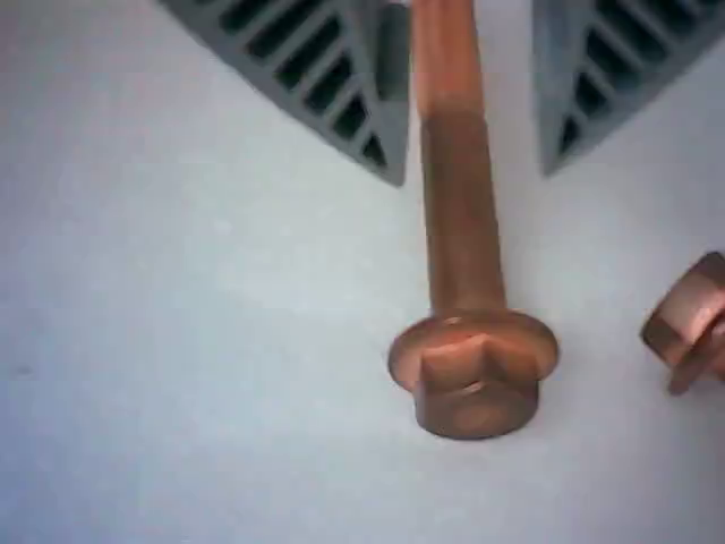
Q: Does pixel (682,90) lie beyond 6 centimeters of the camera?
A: yes
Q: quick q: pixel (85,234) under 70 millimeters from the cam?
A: no
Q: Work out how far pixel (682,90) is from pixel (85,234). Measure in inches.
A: I get 7.4 inches.
